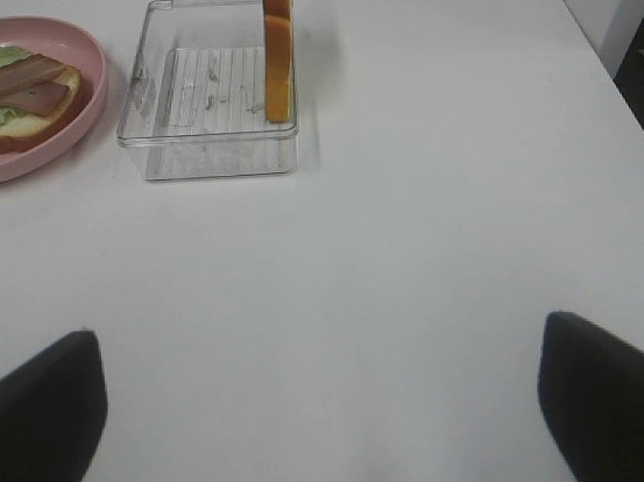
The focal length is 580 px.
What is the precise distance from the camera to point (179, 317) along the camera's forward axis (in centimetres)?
37.8

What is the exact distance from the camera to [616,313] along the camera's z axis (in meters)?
0.374

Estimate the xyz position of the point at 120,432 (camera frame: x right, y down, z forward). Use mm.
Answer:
(-113, 108, 335)

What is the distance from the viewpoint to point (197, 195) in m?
0.443

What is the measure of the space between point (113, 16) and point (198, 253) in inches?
13.25

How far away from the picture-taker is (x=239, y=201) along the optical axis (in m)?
0.438

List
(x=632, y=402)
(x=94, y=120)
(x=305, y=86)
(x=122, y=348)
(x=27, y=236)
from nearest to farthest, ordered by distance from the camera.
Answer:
(x=632, y=402)
(x=122, y=348)
(x=27, y=236)
(x=94, y=120)
(x=305, y=86)

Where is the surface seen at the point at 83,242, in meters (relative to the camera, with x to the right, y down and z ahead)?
(-0.171, 0.001, 0.417)

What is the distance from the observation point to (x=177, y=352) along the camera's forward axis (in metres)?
0.364

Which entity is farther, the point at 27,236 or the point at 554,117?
the point at 554,117

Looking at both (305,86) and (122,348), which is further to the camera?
(305,86)

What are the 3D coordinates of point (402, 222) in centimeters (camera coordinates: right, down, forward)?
(5.8, -1.3, 42.3)

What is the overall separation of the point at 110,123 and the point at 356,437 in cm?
33.2

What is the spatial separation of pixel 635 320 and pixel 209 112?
0.358m

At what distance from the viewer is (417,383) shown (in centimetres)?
34.8

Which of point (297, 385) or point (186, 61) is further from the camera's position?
point (186, 61)

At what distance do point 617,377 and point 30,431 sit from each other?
9.3 centimetres

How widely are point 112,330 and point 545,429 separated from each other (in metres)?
0.264

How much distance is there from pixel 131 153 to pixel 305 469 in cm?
25.2

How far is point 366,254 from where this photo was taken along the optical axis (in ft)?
1.332

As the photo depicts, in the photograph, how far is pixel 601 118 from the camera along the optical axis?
1.595ft

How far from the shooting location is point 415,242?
41.2 cm

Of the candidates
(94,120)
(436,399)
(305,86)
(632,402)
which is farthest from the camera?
(305,86)
